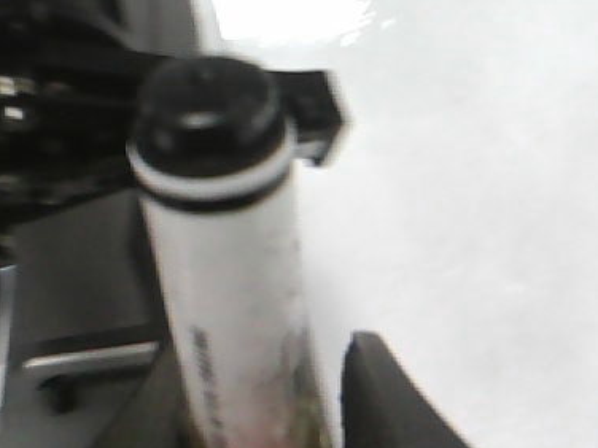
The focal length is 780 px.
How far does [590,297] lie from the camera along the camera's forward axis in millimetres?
281

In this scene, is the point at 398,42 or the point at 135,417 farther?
the point at 398,42

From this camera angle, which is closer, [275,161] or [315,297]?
[275,161]

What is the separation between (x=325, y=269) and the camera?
37.0 cm

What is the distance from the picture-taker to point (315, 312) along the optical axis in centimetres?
36.0

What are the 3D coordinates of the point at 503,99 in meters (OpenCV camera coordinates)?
(0.092, -0.056, 0.351)

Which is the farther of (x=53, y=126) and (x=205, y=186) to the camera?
(x=53, y=126)

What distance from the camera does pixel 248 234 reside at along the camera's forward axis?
7.0 centimetres

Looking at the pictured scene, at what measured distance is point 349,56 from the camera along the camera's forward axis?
44.1 centimetres

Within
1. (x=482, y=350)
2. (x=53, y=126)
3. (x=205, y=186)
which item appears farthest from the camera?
(x=482, y=350)

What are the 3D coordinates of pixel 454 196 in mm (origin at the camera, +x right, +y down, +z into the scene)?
(68, -12, 343)

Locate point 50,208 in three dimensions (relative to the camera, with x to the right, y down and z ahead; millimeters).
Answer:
(-54, -3, 169)

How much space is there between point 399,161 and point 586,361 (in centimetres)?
13.7

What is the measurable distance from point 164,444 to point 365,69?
1.191ft

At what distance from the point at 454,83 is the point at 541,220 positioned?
97 mm

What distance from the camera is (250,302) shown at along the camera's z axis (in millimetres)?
75

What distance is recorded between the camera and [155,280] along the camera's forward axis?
25.4 centimetres

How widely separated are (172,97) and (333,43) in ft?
1.33

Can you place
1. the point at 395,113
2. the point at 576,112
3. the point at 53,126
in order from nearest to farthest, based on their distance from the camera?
the point at 53,126 → the point at 576,112 → the point at 395,113

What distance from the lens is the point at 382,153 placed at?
1.264 ft

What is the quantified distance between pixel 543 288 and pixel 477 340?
31 mm

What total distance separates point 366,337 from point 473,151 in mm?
253

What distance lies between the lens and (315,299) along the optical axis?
1.195 feet
